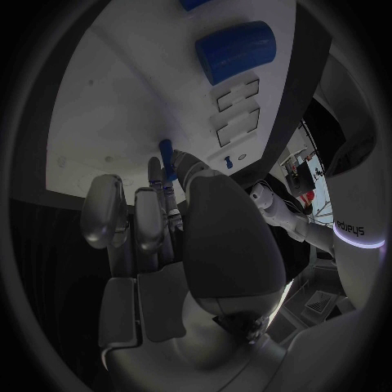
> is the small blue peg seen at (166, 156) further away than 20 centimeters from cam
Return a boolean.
False
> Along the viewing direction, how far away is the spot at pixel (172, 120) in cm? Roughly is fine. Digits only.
11
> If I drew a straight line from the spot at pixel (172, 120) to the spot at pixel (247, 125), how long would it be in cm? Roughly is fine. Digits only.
11
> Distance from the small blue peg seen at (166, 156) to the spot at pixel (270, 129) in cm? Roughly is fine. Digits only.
23
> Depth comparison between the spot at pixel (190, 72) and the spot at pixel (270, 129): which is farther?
spot at pixel (270, 129)
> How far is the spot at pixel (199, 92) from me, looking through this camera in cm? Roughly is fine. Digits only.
10
